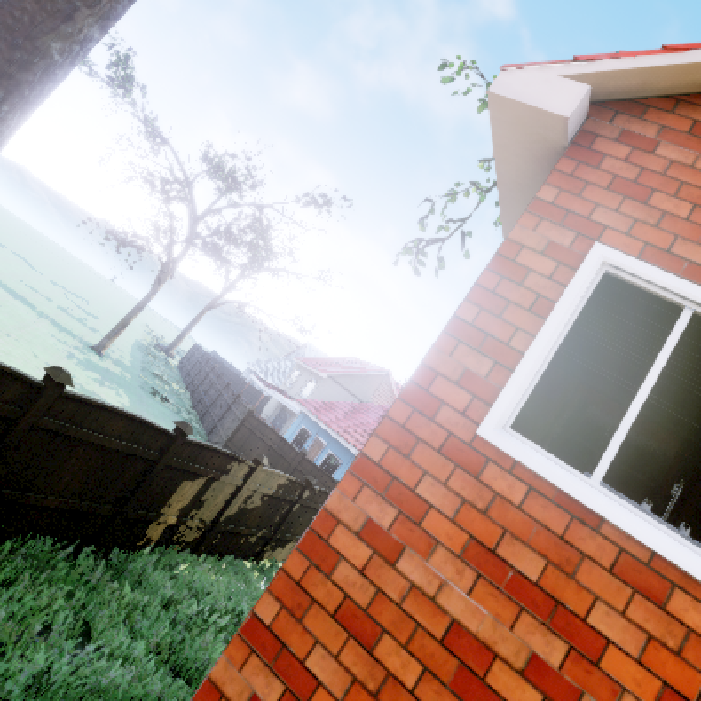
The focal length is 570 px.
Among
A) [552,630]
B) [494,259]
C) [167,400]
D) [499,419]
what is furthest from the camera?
[167,400]

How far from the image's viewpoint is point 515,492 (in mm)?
3127

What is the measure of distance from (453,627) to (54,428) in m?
6.62

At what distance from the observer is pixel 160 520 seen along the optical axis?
36.6ft

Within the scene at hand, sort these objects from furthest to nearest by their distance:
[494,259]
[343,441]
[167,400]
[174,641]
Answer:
[167,400], [343,441], [174,641], [494,259]

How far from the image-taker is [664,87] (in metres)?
3.54

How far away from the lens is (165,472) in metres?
10.5

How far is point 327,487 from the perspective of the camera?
73.9ft

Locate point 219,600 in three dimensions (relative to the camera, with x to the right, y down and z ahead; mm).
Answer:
(-2445, 4620, 11781)

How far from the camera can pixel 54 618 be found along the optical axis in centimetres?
819

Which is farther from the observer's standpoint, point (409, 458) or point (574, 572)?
point (409, 458)

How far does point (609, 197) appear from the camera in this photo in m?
3.50

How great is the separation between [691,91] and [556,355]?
2.08 m

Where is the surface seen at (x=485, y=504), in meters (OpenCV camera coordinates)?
(0.73, 0.80, 3.15)

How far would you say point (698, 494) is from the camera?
26.5 feet

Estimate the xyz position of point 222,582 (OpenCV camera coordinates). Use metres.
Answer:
(-2.51, 4.53, 12.39)

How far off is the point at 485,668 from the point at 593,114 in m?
3.41

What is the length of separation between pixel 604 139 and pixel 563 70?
551 millimetres

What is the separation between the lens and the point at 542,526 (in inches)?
120

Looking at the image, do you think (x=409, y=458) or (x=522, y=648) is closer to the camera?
(x=522, y=648)

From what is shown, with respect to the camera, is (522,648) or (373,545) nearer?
(522,648)

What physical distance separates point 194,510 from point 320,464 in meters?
16.6

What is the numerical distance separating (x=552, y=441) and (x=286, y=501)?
10873 millimetres
